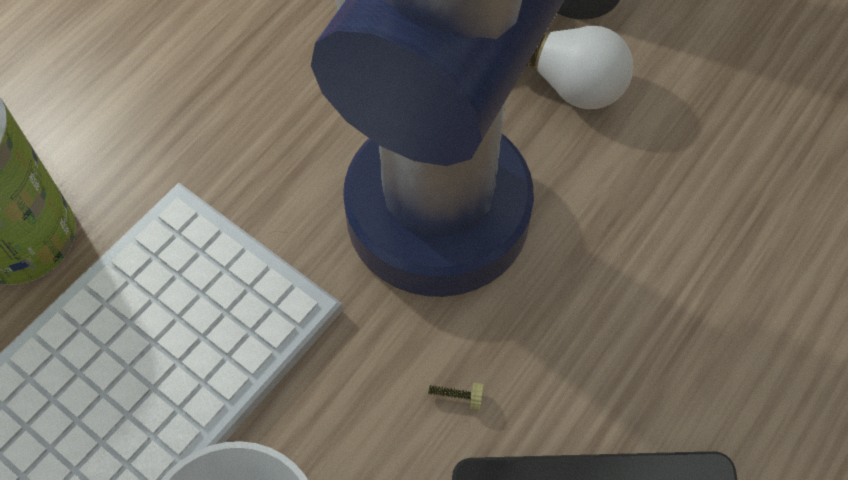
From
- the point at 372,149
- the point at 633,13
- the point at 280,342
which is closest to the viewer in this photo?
the point at 280,342

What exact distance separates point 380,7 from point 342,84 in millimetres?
47

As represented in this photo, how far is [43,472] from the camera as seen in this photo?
0.524 metres

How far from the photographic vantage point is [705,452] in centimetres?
53.8

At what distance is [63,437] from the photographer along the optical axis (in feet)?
1.758

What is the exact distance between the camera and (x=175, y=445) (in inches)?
20.89

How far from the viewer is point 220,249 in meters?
0.585

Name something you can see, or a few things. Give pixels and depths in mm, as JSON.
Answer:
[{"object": "bulb", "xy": [585, 65], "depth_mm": 609}]

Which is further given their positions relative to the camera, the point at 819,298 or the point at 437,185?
the point at 819,298

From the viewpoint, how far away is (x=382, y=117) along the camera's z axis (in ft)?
1.493

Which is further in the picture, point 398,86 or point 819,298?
point 819,298

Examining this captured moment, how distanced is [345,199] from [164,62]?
18.0cm

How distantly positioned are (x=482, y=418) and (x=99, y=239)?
0.254m

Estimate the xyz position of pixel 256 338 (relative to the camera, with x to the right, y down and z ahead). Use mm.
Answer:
(-93, 55, 562)

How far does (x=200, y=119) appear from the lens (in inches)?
25.49

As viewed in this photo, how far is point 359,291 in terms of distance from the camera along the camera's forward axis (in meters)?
0.591

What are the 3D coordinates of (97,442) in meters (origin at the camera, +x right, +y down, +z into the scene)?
(-0.173, 0.108, 0.535)

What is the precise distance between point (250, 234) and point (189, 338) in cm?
8.0
